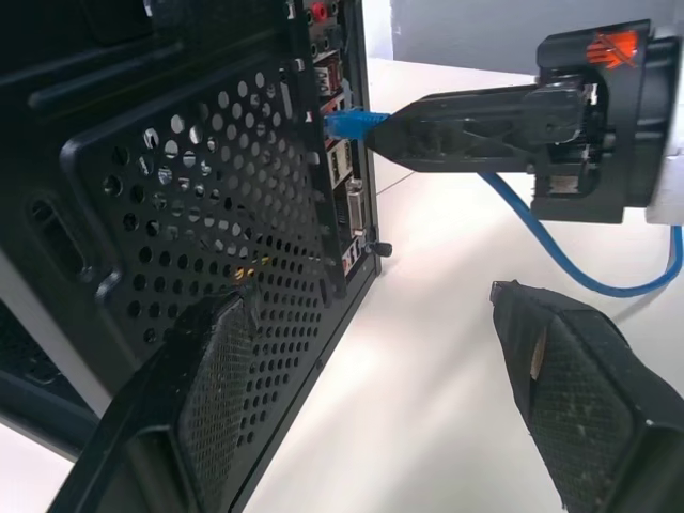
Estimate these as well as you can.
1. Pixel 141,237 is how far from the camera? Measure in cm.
About 11.5 cm.
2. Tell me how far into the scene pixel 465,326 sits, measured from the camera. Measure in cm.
About 25.4 cm.
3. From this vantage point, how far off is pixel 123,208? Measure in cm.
About 10.9 cm.
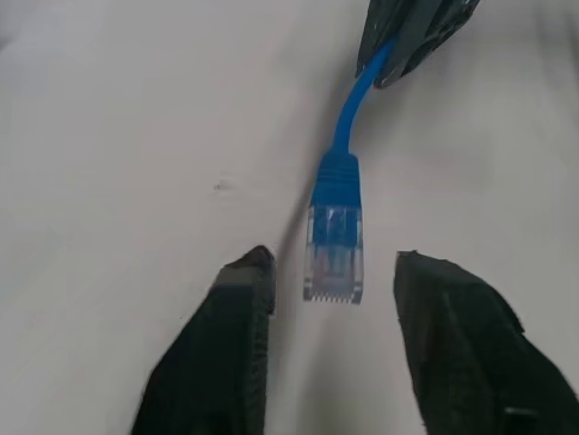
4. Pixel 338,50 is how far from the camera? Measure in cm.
About 25.9 cm.
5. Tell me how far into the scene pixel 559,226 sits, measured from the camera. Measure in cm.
About 19.0 cm.
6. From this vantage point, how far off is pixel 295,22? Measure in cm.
About 27.5 cm.
